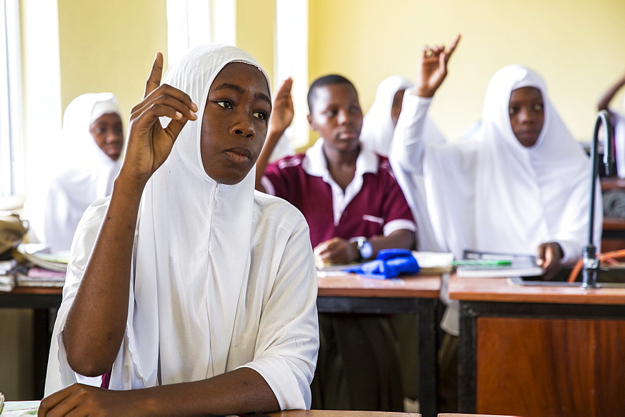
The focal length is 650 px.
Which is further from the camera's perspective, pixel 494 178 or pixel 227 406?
pixel 494 178

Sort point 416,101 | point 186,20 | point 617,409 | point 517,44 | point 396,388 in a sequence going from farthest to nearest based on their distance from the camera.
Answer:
point 517,44, point 186,20, point 416,101, point 396,388, point 617,409

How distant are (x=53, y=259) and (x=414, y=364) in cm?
145

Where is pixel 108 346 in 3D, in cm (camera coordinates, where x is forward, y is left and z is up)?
(112, 35, -24)

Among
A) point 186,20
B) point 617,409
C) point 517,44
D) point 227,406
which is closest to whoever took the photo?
point 227,406

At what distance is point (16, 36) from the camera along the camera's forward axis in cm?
277

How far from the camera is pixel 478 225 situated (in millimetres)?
3158

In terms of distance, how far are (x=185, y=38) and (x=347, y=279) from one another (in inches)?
78.0

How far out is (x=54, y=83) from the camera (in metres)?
2.83

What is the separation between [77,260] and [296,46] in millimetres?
5921

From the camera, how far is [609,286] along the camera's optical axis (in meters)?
2.09

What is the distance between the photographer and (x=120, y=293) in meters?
1.12

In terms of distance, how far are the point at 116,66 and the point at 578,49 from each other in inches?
211

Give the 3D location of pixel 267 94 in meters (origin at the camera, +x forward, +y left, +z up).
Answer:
(1.34, 0.09, 0.23)

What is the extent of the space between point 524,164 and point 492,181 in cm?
16

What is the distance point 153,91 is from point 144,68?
2074 mm

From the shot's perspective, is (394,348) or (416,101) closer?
(394,348)

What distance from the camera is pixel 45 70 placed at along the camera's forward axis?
2820mm

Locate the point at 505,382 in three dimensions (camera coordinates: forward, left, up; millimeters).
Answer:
(1976, -588, -529)

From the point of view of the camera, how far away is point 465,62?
23.0 feet

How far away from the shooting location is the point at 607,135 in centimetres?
187

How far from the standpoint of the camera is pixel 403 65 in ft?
23.6

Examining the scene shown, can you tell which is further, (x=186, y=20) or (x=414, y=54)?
(x=414, y=54)
